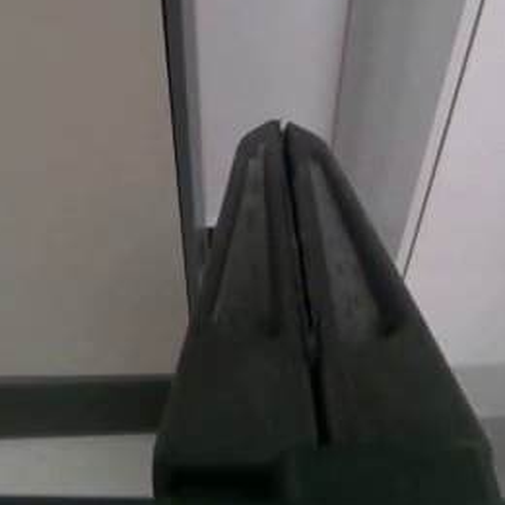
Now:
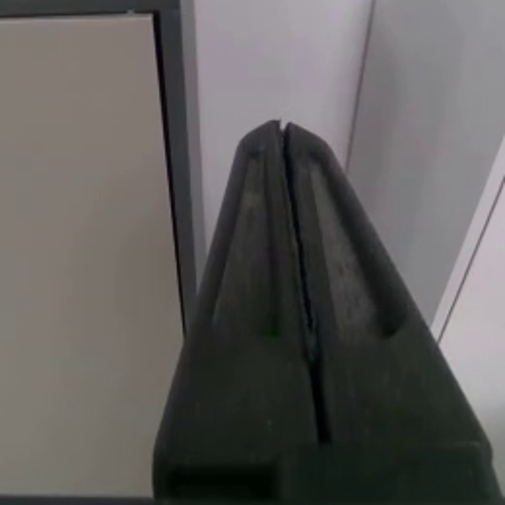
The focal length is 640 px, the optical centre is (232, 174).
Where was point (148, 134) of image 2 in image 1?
out of view
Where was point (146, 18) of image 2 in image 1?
out of view
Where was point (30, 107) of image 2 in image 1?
out of view
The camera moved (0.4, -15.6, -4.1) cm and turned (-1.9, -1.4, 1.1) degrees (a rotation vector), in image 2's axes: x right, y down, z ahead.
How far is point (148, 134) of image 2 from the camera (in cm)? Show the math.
Same point in image 1: out of view, so can't triangulate
Depth: about 28.4 cm
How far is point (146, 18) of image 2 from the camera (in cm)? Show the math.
Same point in image 1: out of view, so can't triangulate
Depth: about 24.8 cm
